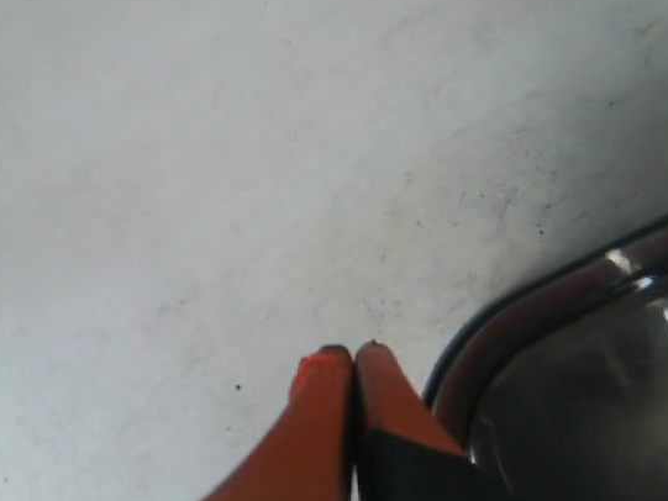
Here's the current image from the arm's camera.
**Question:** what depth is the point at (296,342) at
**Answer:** 206 mm, roughly.

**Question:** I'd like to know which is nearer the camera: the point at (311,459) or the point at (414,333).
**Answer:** The point at (311,459) is nearer the lens.

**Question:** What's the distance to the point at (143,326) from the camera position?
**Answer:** I'd estimate 209 mm.

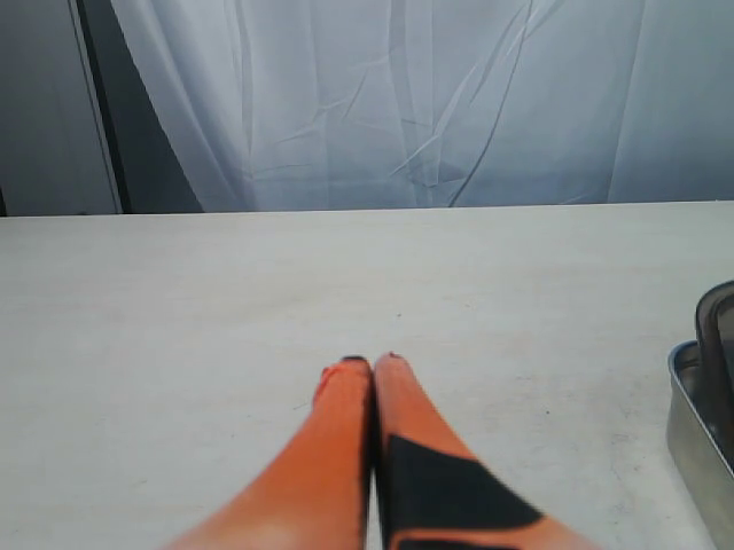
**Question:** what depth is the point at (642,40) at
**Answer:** 707 mm, roughly.

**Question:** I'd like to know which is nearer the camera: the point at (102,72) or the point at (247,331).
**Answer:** The point at (247,331) is nearer the lens.

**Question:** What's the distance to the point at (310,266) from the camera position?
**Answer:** I'd estimate 574 mm.

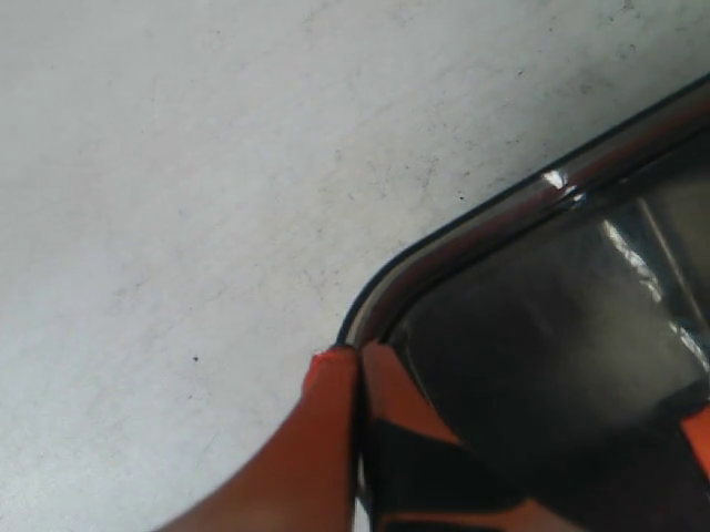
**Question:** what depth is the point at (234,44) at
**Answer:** 198 mm, roughly.

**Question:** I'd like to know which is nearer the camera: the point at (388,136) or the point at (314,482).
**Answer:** The point at (314,482) is nearer the lens.

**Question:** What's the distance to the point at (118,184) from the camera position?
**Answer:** I'd estimate 200 mm.

